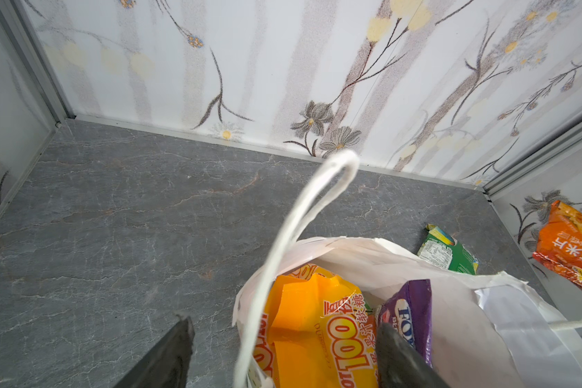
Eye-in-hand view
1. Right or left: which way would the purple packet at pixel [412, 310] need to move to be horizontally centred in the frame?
left
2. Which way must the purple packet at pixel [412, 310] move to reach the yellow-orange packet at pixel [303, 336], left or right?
left
